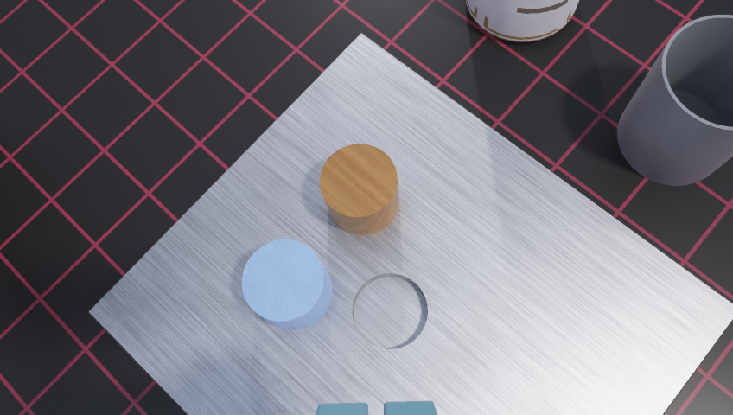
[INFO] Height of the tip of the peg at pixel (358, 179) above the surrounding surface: 0.026 m
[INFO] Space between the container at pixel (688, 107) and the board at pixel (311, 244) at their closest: 0.027 m
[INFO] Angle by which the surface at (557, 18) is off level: 90 deg
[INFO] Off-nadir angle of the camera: 19 deg
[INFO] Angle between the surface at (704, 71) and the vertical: 1 deg
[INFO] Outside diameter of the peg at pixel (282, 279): 0.031 m
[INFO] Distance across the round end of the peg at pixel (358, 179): 0.030 m
